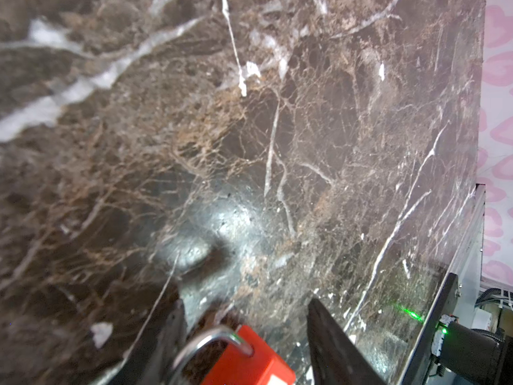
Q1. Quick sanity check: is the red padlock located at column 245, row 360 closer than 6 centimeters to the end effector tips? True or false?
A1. true

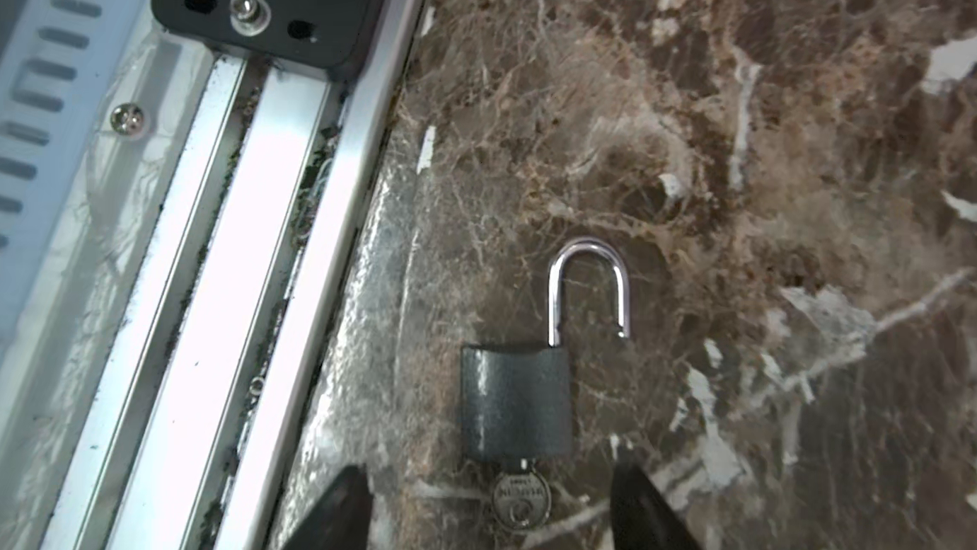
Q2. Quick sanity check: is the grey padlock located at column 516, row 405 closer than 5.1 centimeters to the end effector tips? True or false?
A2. true

